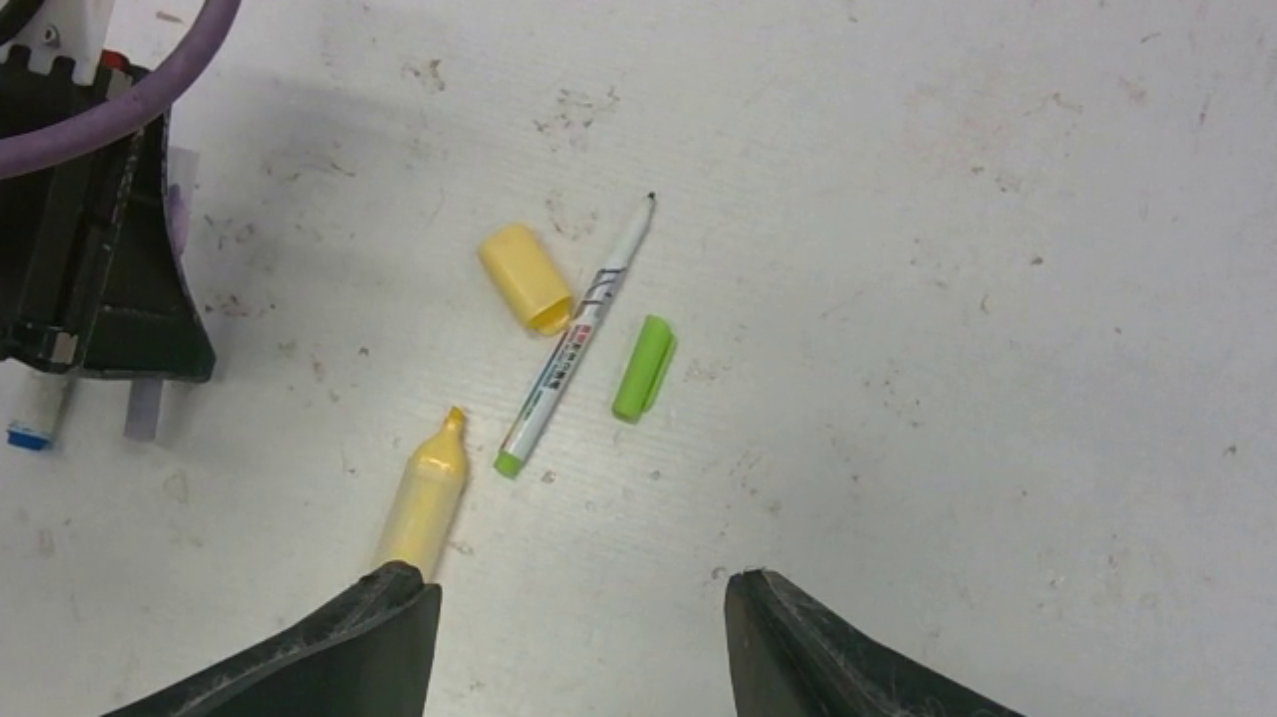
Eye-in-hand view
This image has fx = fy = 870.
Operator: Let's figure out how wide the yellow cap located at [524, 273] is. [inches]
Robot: approx. 1.0 in
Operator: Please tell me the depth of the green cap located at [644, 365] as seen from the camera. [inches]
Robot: approx. 13.7 in
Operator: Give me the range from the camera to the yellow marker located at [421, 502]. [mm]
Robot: approx. 339 mm
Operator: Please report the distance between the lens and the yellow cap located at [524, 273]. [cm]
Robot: approx. 34.6 cm
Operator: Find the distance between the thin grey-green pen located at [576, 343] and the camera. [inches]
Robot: approx. 13.8 in
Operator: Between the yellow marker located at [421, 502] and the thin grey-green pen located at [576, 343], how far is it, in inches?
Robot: approx. 3.5 in
